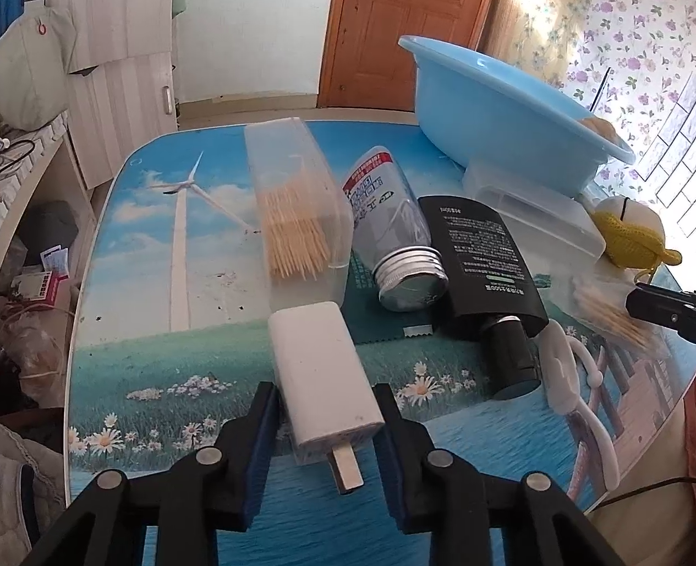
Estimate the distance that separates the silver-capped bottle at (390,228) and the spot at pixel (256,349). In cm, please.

7.8cm

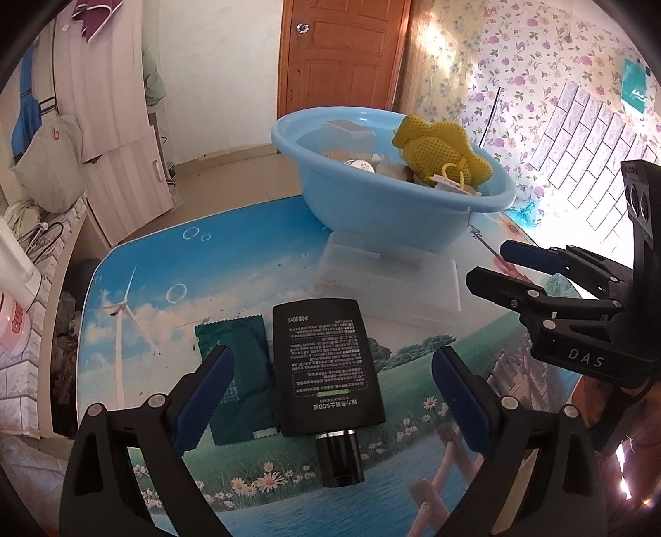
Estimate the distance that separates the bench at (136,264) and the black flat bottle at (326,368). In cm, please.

22.4cm

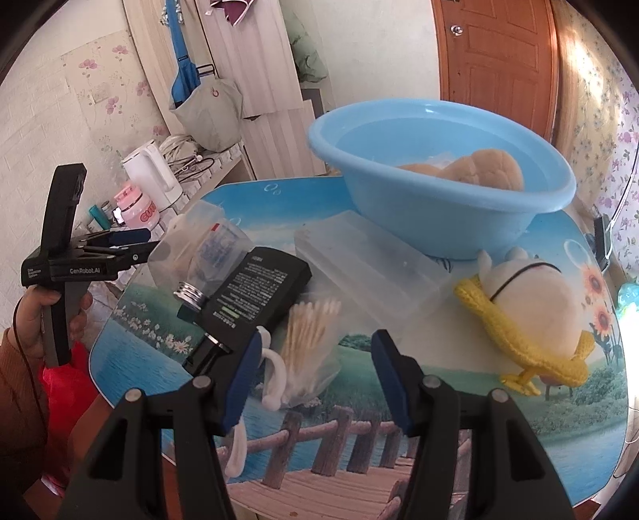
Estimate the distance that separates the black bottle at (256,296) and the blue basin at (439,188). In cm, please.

14.0cm

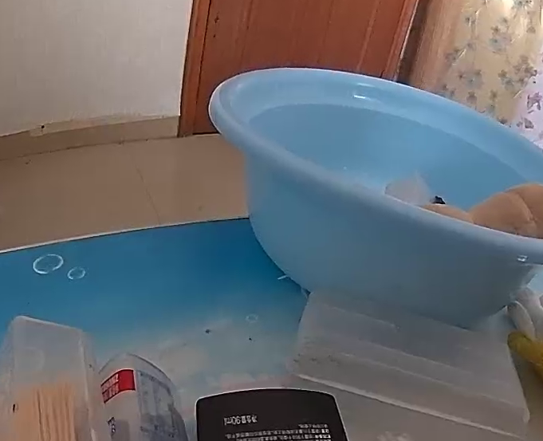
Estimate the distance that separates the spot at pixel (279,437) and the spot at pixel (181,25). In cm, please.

161.6cm

